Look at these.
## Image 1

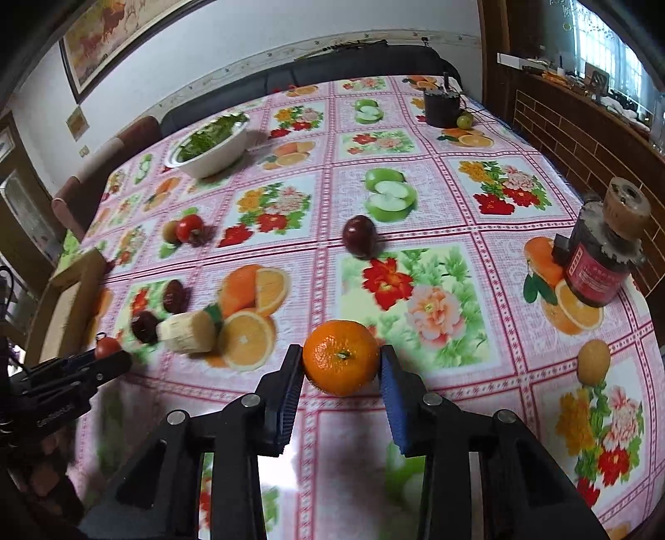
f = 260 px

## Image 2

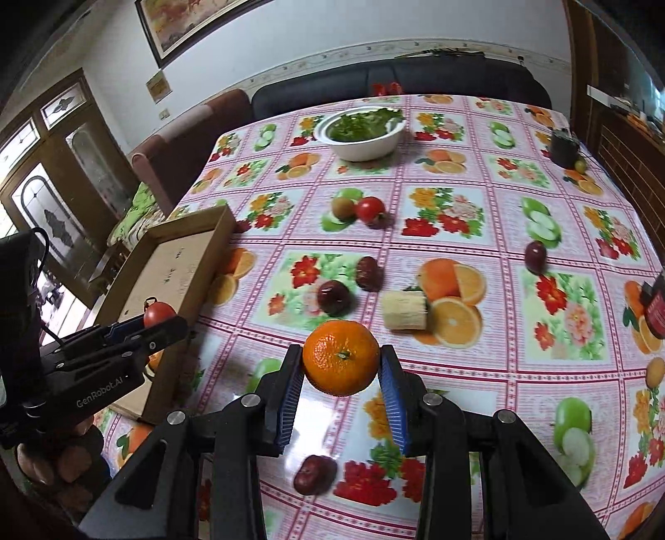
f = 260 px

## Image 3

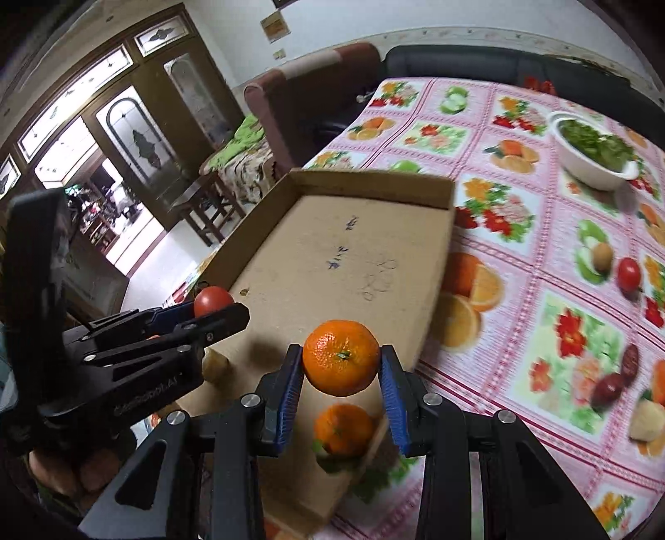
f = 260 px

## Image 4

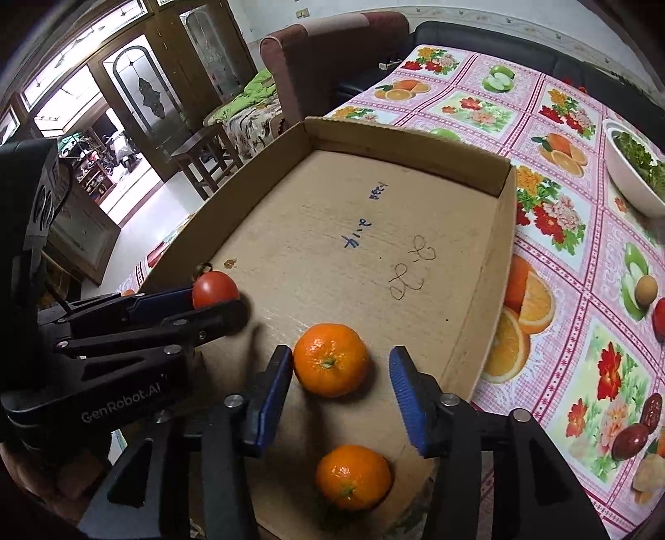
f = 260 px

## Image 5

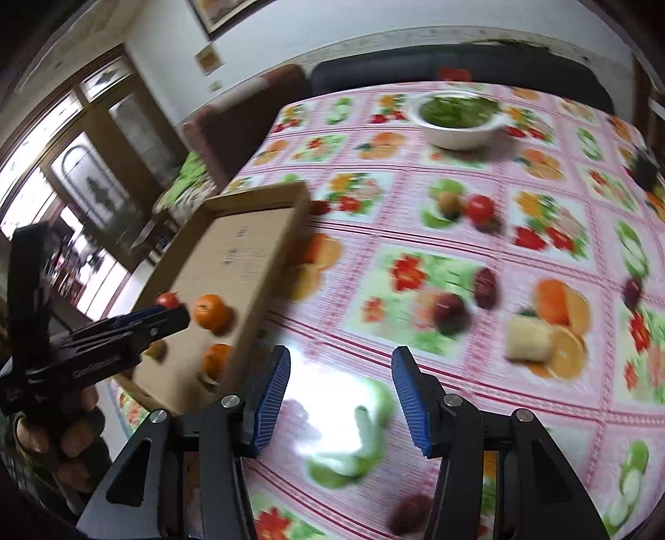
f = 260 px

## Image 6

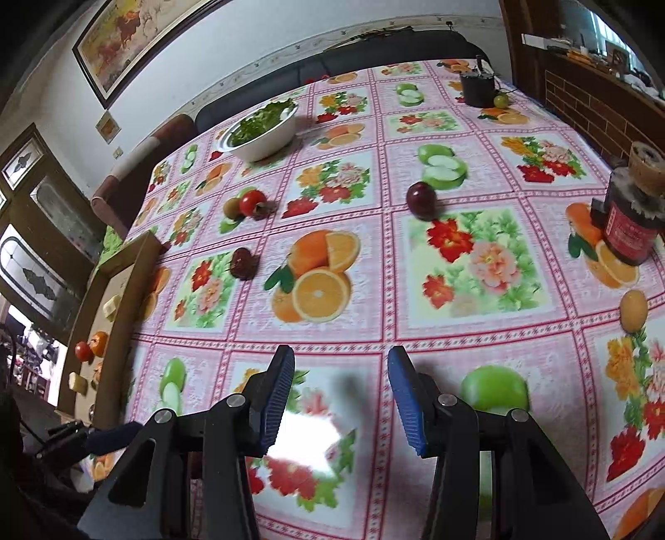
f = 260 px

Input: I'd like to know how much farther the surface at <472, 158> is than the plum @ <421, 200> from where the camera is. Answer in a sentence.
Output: Along the depth axis, the surface at <472, 158> lies beyond the plum @ <421, 200> by 1.4 inches.
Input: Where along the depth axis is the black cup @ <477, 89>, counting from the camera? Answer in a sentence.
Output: The range from the camera to the black cup @ <477, 89> is 10.1 inches.
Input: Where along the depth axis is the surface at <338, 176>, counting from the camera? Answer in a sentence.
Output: In camera coordinates, the surface at <338, 176> has a depth of 10.4 inches.
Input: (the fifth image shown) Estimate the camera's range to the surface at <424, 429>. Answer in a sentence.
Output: Along the camera's viewing axis, the surface at <424, 429> is 2.6 inches out.
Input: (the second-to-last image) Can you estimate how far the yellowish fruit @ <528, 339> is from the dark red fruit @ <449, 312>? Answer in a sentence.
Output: The vector from the dark red fruit @ <449, 312> to the yellowish fruit @ <528, 339> has a length of 2.3 inches.
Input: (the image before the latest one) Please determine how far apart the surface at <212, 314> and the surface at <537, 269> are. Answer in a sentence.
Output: As the crow flies, the surface at <212, 314> to the surface at <537, 269> is 11.8 inches.
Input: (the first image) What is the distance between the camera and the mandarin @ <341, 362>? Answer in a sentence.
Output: Along the camera's viewing axis, the mandarin @ <341, 362> is 4.0 inches out.
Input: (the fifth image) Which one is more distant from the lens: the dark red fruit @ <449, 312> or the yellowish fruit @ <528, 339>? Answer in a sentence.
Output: Depth comparison of the dark red fruit @ <449, 312> and the yellowish fruit @ <528, 339>: the farther is the dark red fruit.
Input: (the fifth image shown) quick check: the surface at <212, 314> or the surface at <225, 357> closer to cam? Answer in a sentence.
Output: Comparing the surface at <212, 314> with the surface at <225, 357>, the nearer to the camera is the surface at <225, 357>.
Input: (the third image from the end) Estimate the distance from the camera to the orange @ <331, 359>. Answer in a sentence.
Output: Looking through the camera, the orange @ <331, 359> is about 4.2 inches away.
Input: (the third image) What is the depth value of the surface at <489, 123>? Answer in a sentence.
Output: The surface at <489, 123> is at a depth of 11.5 inches.
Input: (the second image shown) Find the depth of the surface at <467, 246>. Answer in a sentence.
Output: From where the picture was taken, the surface at <467, 246> is about 9.0 inches away.
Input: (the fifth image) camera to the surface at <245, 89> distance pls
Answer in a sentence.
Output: The surface at <245, 89> lies at roughly 43.0 inches from the camera.
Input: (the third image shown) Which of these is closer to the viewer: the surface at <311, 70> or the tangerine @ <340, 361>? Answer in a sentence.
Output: Between the surface at <311, 70> and the tangerine @ <340, 361>, the one that comes first in depth is the tangerine @ <340, 361>.
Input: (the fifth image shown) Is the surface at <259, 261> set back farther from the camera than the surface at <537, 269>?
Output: Yes
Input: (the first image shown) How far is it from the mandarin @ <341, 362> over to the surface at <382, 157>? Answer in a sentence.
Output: distance from the mandarin @ <341, 362> to the surface at <382, 157> is roughly 9.8 inches
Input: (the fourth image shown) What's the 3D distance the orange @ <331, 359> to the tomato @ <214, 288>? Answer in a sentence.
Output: The distance separating the orange @ <331, 359> and the tomato @ <214, 288> is roughly 3.3 inches.
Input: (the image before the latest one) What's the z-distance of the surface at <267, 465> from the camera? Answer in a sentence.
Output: From the lens, the surface at <267, 465> is about 6.0 inches away.
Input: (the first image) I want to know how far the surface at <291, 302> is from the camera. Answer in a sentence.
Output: The distance from the camera to the surface at <291, 302> is 6.9 inches.
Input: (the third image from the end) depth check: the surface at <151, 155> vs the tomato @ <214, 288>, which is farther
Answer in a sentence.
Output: Of the surface at <151, 155> and the tomato @ <214, 288>, the one farther from the camera is the surface at <151, 155>.
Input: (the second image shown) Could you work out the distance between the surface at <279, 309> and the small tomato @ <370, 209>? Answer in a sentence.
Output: The vector from the surface at <279, 309> to the small tomato @ <370, 209> has a length of 5.5 inches.
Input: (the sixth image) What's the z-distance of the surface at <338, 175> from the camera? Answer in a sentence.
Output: Looking through the camera, the surface at <338, 175> is about 10.4 inches away.
